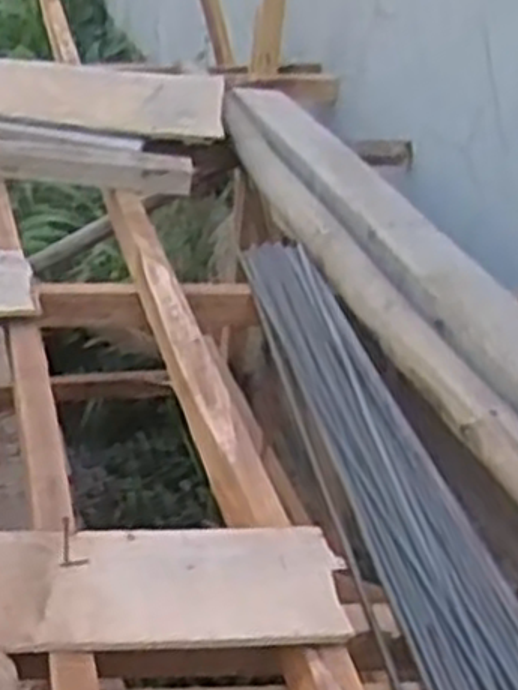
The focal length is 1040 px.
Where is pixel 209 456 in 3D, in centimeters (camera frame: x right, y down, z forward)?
(-5.4, 12.2, 113.3)

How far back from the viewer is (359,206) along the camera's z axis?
5.971ft

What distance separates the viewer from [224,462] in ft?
3.58

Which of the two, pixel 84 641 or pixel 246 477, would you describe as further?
pixel 246 477

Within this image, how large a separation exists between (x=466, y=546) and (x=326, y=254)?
67.6cm

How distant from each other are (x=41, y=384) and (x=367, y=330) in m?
0.56

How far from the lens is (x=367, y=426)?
4.154 ft

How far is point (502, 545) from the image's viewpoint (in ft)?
6.84

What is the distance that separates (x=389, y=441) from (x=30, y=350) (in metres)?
0.43

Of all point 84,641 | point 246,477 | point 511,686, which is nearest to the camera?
point 84,641

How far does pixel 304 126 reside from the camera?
7.092 ft

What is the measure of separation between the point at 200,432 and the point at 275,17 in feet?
6.07

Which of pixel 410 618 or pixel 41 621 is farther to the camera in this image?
pixel 410 618

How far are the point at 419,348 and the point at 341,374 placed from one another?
0.10 meters

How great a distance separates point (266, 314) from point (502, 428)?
0.45 meters

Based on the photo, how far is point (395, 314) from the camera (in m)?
1.45

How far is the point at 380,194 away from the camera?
5.977 ft

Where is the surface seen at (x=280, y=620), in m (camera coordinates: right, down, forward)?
(0.019, 0.228, 0.848)

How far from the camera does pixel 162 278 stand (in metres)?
1.47

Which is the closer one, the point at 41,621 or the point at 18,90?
the point at 41,621

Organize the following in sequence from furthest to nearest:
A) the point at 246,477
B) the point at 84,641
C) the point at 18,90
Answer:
the point at 18,90 → the point at 246,477 → the point at 84,641

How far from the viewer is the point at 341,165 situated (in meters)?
1.95

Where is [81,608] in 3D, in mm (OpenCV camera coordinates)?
(-142, 212, 811)
